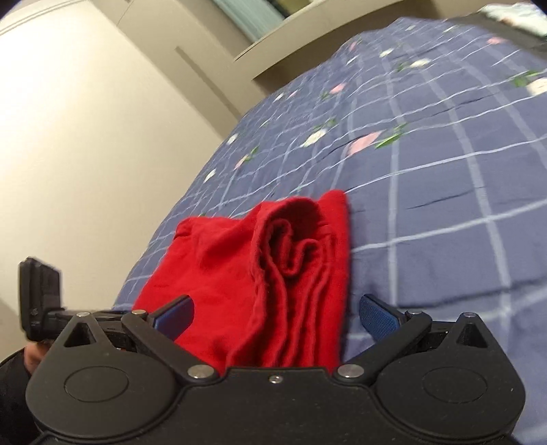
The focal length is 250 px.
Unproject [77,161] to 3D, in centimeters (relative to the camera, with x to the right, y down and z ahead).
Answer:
(-112.5, -41.3, 106.0)

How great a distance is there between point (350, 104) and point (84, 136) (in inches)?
58.83

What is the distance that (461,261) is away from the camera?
0.117 m

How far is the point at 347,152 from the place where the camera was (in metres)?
0.279

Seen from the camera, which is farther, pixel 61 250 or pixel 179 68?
pixel 179 68

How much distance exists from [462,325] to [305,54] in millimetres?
1887

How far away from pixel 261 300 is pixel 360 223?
96 mm

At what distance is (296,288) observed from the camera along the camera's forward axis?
0.152 m

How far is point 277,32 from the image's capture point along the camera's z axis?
1.221 metres

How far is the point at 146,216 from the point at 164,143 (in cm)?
54.7

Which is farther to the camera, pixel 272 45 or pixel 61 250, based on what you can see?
pixel 272 45

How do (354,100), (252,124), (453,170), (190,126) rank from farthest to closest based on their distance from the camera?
1. (190,126)
2. (252,124)
3. (354,100)
4. (453,170)

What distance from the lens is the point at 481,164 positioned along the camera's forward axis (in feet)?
0.459

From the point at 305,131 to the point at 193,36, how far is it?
159.9 centimetres

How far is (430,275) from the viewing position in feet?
0.412

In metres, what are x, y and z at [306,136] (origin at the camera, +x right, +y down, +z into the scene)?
(0.052, -0.176, 0.430)

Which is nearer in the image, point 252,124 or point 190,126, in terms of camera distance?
point 252,124

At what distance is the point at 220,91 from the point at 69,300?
167.5cm

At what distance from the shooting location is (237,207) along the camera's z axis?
406mm

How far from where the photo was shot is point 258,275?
0.143 m

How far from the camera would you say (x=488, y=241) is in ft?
0.361

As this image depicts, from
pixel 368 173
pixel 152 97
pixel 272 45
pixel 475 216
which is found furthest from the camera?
pixel 152 97

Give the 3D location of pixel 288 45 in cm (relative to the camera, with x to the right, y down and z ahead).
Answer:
(6.5, -118.8, 127.9)
